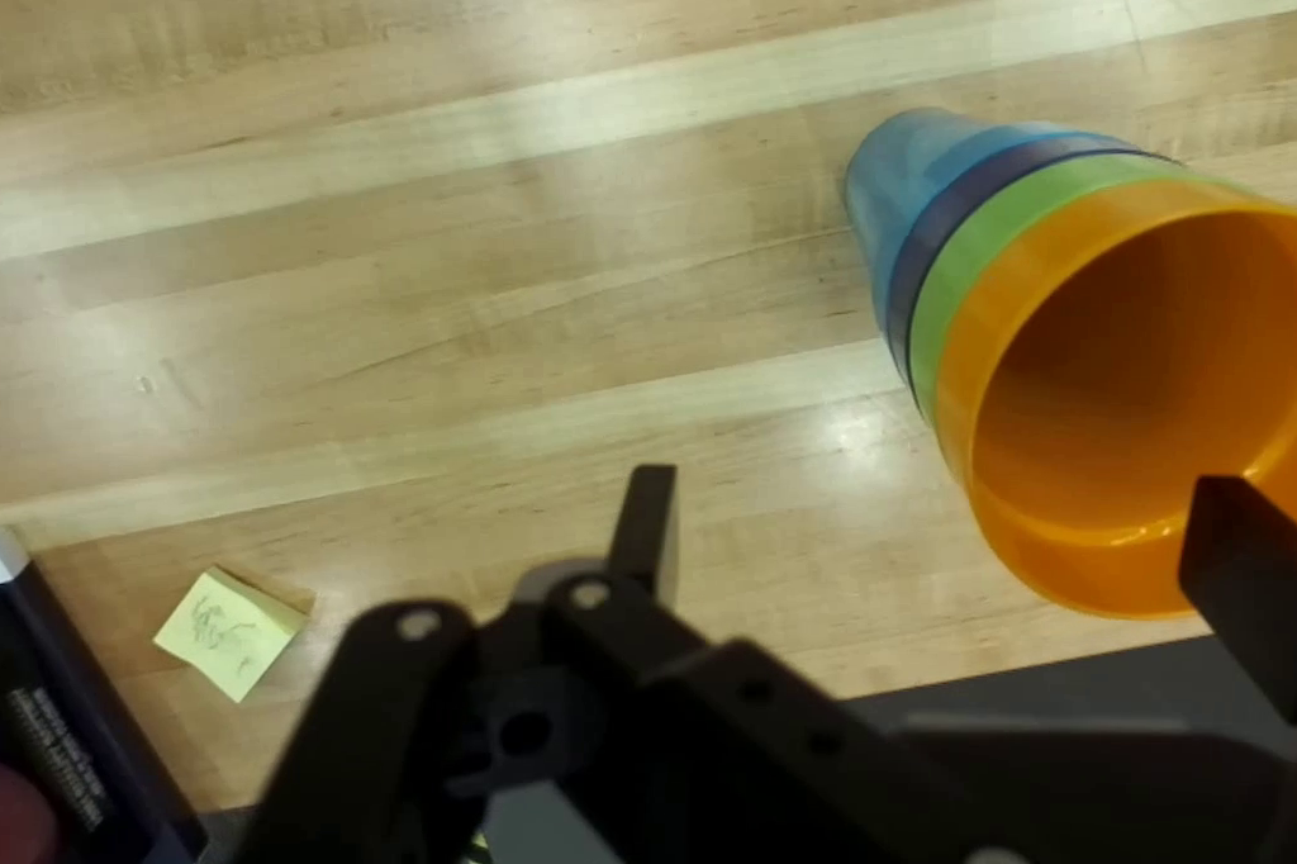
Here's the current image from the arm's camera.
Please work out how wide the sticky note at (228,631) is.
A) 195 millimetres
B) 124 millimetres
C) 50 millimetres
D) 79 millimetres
C
